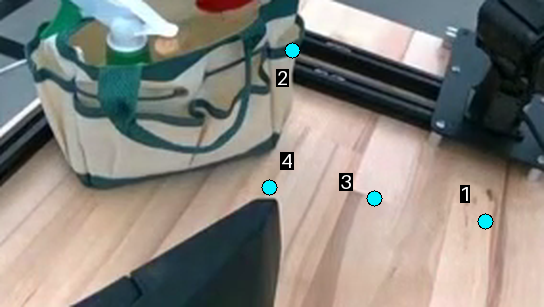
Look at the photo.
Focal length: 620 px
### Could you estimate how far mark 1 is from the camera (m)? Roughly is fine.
The camera is 0.55 meters from mark 1.

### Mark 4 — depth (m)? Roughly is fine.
I'd estimate 0.55 meters.

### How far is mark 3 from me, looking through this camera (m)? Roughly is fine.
It's about 0.56 meters away.

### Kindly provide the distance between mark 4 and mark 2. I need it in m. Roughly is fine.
About 0.12 meters apart.

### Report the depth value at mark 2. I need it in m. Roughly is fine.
It's about 0.52 meters away.

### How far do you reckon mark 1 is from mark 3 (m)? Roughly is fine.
~0.11 meters

